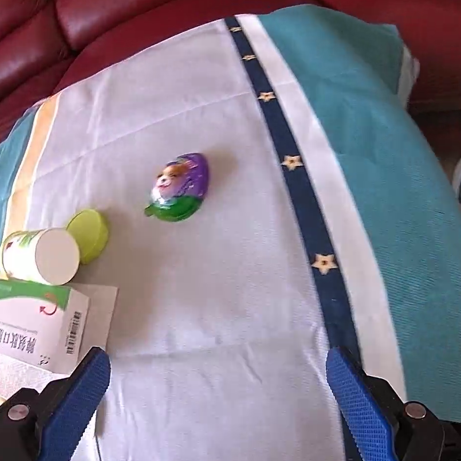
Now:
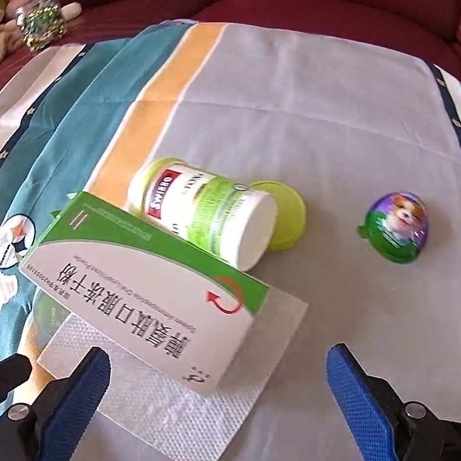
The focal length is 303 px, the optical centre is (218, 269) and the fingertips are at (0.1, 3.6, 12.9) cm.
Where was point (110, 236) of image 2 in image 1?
out of view
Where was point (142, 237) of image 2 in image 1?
[8, 290]
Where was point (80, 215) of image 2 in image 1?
out of view
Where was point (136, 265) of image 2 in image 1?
[6, 308]
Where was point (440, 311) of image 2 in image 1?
[232, 239]
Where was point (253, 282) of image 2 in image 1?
[62, 288]
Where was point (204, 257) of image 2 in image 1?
[37, 286]
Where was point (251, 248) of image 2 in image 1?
[58, 268]
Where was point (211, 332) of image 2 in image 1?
[45, 329]
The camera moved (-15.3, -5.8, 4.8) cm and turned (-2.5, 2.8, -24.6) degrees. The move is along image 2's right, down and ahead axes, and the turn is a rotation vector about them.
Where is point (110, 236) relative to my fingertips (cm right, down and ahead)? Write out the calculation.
Match in image 1: out of view, so can't triangulate
Estimated depth ≈ 17.4 cm
Right of the camera ≈ -6.5 cm
Down from the camera ≈ -2.0 cm
From the fingertips = (right, down, depth) - fingertips = (-6.5, -2.0, 17.4) - (0.1, 3.6, 12.9) = (-6.6, -5.6, 4.5) cm
Between the fingers? no
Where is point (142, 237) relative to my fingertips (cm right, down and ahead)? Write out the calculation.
Match in image 1: (8, 290)
Lens distortion: too large to triangulate
Estimated depth ≈ 17.6 cm
Right of the camera = (x - centre x) * depth / focal length = (142 - 218) * 17.6 / 303 = -4.4 cm
Down from the camera = (y - centre y) * depth / focal length = (237 - 269) * 17.6 / 303 = -1.9 cm
From the fingertips = (right, down, depth) - fingertips = (-4.4, -1.9, 17.6) - (0.1, 3.6, 12.9) = (-4.5, -5.5, 4.7) cm
Between the fingers? no
